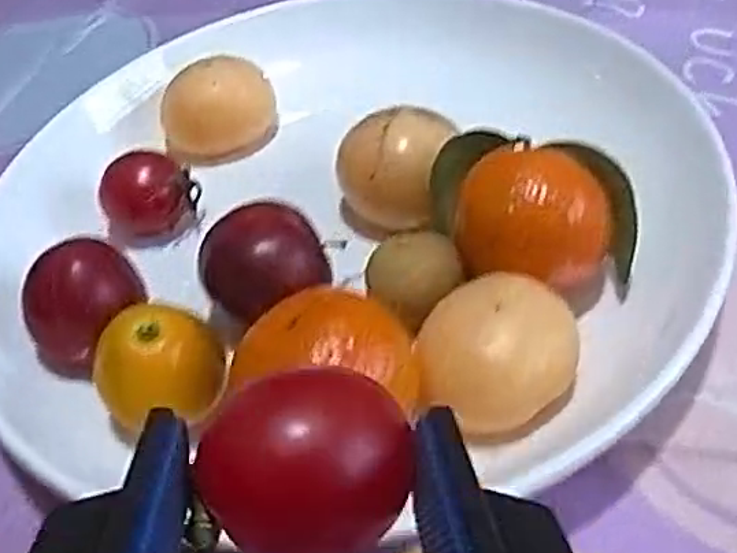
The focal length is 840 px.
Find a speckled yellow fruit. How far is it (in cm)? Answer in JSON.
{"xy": [496, 348], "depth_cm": 20.6}
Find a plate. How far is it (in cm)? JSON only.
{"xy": [473, 56], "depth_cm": 33.8}
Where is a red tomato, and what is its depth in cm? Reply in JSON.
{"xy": [306, 459], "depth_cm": 10.8}
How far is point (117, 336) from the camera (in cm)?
22.4
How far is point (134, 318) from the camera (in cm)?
22.4
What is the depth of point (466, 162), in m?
0.252
